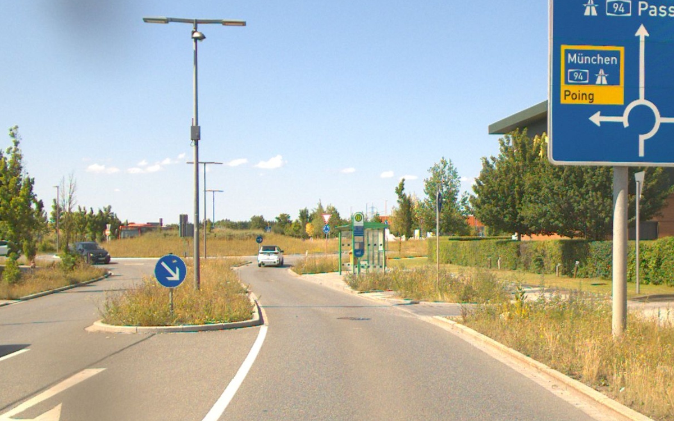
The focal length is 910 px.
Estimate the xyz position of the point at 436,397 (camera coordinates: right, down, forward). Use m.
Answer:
(1.02, 1.85, 9.26)

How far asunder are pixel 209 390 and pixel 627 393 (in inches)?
173

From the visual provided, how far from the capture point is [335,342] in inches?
586

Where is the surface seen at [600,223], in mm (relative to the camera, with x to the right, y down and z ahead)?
(9995, 444, 33750)

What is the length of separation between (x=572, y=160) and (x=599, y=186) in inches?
801

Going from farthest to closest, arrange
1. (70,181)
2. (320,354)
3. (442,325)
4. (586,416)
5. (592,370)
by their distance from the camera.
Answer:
(70,181)
(442,325)
(320,354)
(592,370)
(586,416)

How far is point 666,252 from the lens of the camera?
2768cm

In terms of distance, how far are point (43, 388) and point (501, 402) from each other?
197 inches

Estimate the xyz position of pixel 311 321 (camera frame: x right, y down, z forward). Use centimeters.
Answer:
(-54, 225, 1938)

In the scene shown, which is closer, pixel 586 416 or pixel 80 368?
pixel 586 416

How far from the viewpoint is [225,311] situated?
17592mm

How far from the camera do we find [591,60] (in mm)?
13813

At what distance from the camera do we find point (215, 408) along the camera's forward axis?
8.71 metres

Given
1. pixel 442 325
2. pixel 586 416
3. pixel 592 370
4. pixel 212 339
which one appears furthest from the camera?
pixel 442 325

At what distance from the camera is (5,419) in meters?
8.37

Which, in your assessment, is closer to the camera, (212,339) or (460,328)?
(212,339)

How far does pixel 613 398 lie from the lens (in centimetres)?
868

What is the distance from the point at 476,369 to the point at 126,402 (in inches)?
177

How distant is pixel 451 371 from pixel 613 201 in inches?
928

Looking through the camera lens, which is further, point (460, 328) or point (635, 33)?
point (460, 328)

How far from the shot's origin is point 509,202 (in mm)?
43411

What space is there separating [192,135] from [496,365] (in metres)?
13.6

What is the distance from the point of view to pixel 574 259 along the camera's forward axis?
35285 millimetres
